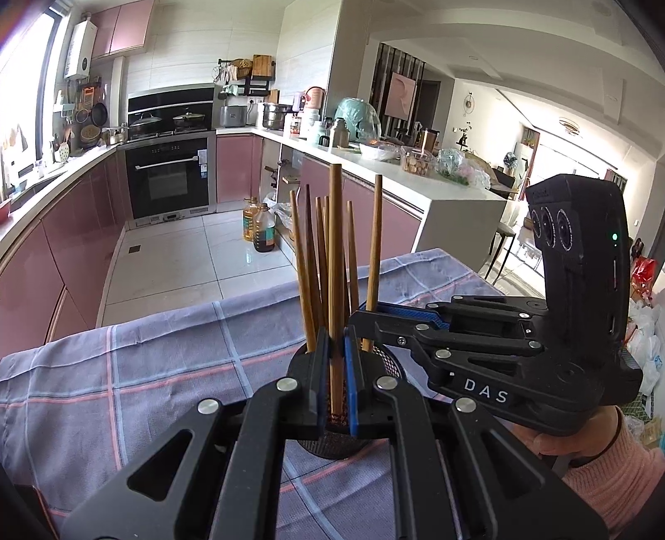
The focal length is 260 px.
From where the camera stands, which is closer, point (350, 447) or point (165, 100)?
point (350, 447)

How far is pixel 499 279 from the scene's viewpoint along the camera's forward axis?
96.89 inches

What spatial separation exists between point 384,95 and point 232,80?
2.053m

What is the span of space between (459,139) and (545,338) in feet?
16.807

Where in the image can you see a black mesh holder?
[391, 366]

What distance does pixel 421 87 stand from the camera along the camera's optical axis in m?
3.152

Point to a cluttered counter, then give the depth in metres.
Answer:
(416, 166), 0.900 metres

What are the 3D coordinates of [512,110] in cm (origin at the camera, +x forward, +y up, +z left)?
(412.9, 380.4, -427.9)

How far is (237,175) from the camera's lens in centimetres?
211.6

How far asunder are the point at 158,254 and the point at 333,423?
6.432 feet

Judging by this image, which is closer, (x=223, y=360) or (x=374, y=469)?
(x=374, y=469)

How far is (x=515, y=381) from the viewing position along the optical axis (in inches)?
3.08

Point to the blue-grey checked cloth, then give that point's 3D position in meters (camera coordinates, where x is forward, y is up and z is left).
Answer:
(146, 374), at (0.218, -0.122, 0.218)

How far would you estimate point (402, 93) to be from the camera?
9.753 ft

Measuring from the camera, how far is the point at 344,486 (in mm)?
172

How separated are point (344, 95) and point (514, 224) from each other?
4.319 meters

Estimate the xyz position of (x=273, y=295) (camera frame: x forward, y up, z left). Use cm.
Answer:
(35.5, -3.8, 8.7)

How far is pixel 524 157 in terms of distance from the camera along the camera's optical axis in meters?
4.948

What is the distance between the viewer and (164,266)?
1491mm
